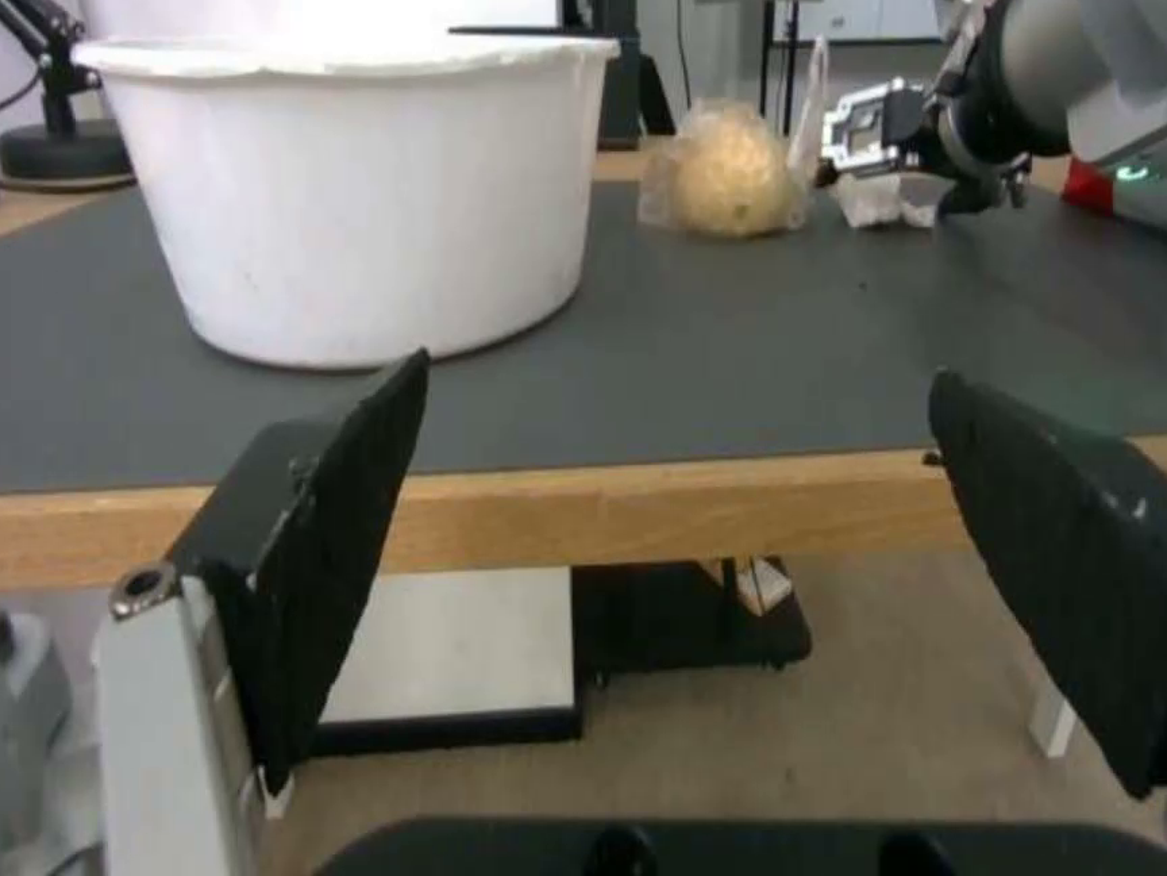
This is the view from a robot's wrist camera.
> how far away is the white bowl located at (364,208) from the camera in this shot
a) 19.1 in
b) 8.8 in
b) 8.8 in
